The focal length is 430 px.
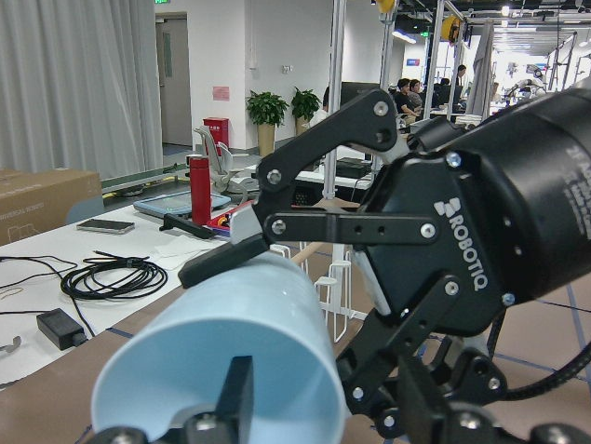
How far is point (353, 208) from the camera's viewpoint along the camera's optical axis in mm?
180

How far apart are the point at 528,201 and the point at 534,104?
4.9 cm

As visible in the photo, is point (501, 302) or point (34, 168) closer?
point (501, 302)

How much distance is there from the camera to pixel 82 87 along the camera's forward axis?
3798 mm

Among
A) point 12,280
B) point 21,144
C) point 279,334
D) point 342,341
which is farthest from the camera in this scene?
point 21,144

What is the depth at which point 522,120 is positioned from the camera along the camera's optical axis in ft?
0.56

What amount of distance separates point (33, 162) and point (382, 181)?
13.153 feet

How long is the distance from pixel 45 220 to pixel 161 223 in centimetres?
182.1

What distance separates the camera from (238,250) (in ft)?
0.55

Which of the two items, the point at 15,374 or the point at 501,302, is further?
the point at 15,374

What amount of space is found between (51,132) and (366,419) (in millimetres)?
3876

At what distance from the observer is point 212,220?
140.0cm

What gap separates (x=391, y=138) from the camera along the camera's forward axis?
0.17 m

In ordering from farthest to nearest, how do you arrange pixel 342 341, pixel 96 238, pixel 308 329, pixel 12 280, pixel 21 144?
pixel 21 144
pixel 96 238
pixel 12 280
pixel 342 341
pixel 308 329

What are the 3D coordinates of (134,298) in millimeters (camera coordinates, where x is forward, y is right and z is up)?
(965, -359, -170)

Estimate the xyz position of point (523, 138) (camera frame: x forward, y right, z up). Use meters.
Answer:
(0.163, 0.086, 0.032)

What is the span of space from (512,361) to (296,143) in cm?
66.1

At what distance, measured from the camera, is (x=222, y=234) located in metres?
1.31

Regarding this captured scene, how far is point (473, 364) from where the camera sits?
0.18 m

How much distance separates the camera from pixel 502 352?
0.69 metres

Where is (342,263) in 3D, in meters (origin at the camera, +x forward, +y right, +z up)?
(0.677, 0.075, -0.066)

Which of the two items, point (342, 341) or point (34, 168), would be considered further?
point (34, 168)

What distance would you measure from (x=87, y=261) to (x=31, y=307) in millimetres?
232
